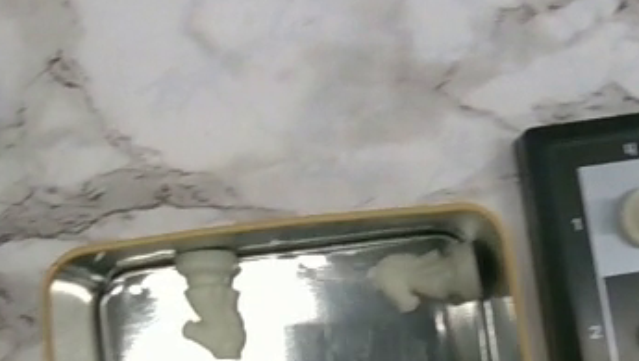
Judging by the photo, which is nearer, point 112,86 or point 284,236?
point 284,236

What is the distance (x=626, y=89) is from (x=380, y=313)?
0.352ft

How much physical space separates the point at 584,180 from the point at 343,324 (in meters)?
0.083

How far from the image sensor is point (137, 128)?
25.7 centimetres

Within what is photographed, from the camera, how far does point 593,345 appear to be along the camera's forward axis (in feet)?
0.731

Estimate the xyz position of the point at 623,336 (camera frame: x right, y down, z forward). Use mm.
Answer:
(88, 45, 223)

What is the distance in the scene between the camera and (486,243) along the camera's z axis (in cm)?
21.4

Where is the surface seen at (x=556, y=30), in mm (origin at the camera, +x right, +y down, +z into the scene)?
(76, -48, 262)

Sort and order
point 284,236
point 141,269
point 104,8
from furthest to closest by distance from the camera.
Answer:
point 104,8 > point 141,269 > point 284,236

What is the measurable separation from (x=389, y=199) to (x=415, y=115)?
0.092 feet

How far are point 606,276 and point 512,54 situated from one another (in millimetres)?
78

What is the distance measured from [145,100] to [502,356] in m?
0.134

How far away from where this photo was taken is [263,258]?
0.244 meters

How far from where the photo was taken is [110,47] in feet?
0.863

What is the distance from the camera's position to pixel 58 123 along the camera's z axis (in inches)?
10.15

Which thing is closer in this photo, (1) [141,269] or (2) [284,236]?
(2) [284,236]

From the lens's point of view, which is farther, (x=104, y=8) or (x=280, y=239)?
(x=104, y=8)

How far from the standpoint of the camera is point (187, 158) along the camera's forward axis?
25.5 centimetres

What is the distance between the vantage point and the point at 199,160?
0.254m

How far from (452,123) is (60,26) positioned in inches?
4.97

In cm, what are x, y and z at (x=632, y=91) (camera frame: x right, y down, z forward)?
(10.1, -2.8, 25.7)

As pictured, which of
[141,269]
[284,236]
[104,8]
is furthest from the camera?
[104,8]

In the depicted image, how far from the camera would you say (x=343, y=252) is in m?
0.244
